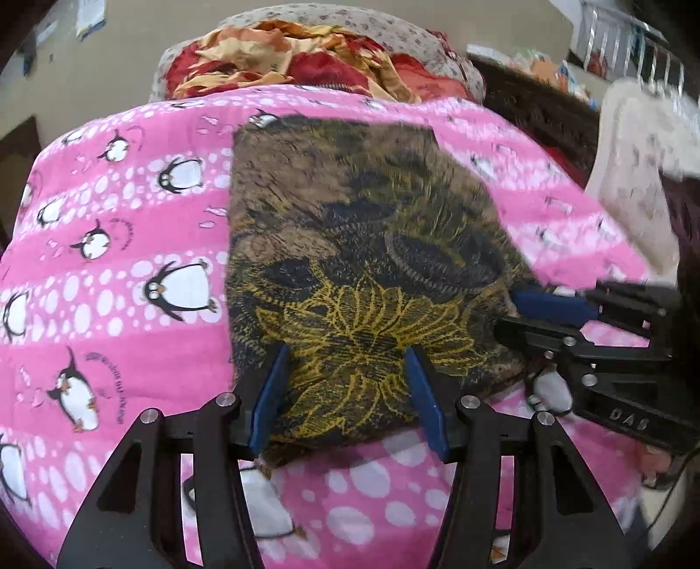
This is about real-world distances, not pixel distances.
Straight-line distance, the spot at (326, 342) to the spot at (493, 338): 91 mm.
Out of the spot at (512, 140) and the spot at (326, 342), closest to the camera is the spot at (326, 342).
In this image, the depth of the spot at (491, 430) is roughly 61 mm.
The distance from the camera to the spot at (484, 345) is 129 mm.
Measured point to point, the spot at (491, 430) and the spot at (512, 140) are 557 mm apart.
The nearer to the camera, of the spot at (119, 254) and the spot at (493, 338), is the spot at (493, 338).
The camera is separated from the spot at (555, 261) by 233 mm.
A straight line from the spot at (555, 261) to the spot at (119, 254) would be 427 mm long.
